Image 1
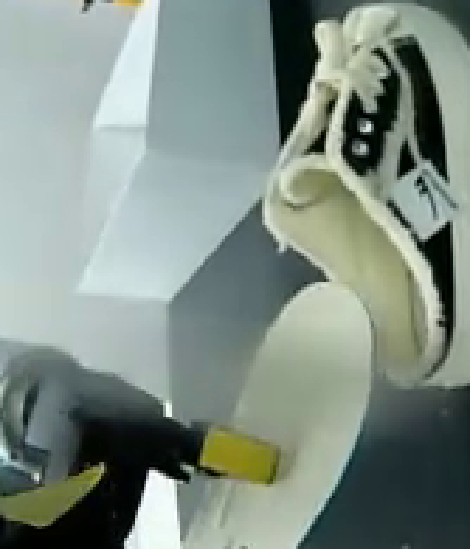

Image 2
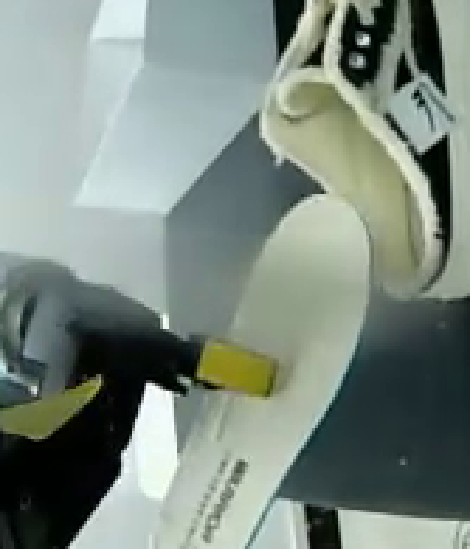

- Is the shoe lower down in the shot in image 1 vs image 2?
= yes
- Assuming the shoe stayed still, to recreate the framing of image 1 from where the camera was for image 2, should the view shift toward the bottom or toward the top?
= toward the top
